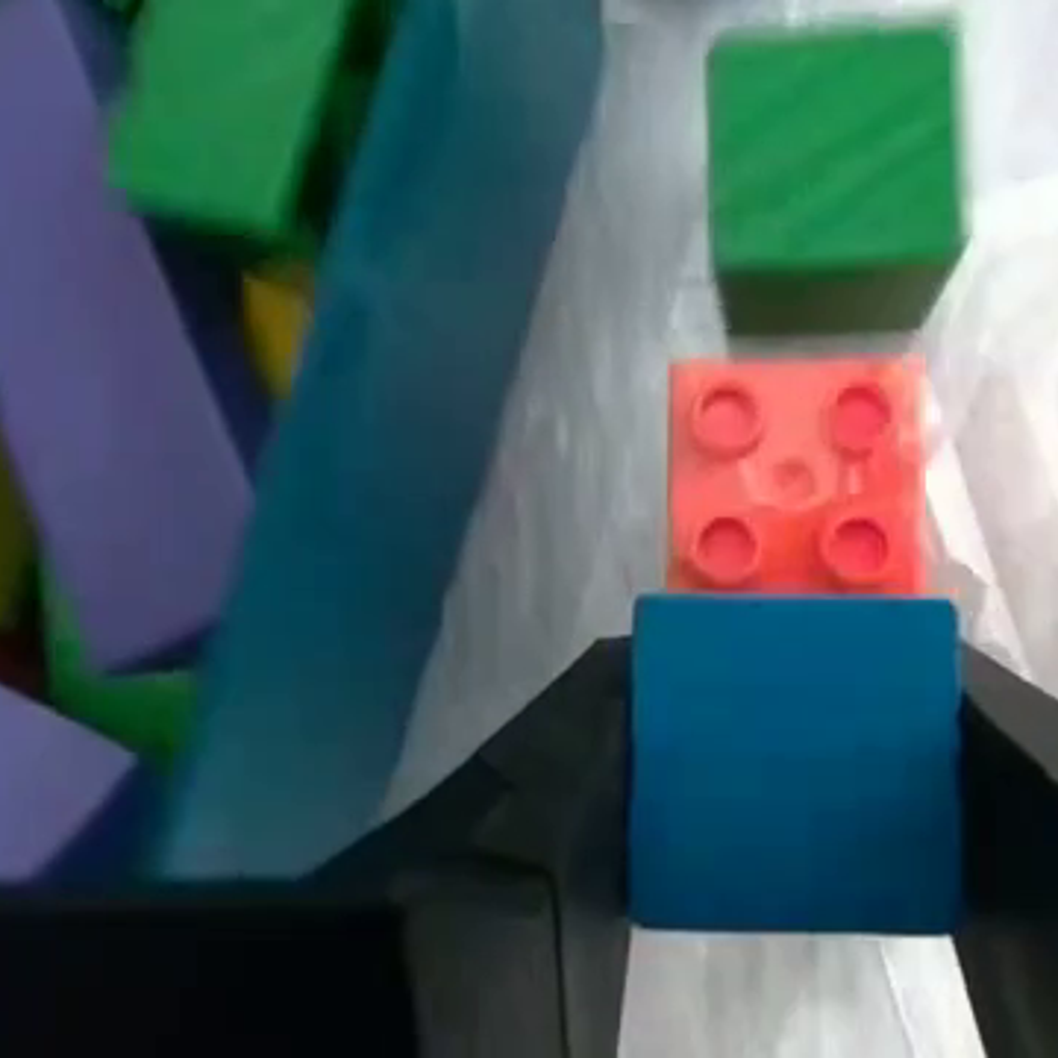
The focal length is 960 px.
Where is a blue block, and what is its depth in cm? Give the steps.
Location: (794, 803)
Endpoints: (793, 929), (798, 597)
Span in the image = √((798 - 793)² + (929 - 597)²) = 332 px
True span ≈ 2.8 cm
Distance = focal length × true span / span in the image = 960 × 2.8 / 332 = 8.1 cm
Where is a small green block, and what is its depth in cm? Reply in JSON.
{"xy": [227, 104], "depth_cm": 9.5}
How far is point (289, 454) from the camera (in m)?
0.085
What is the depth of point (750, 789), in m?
0.083
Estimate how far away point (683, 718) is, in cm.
8.4
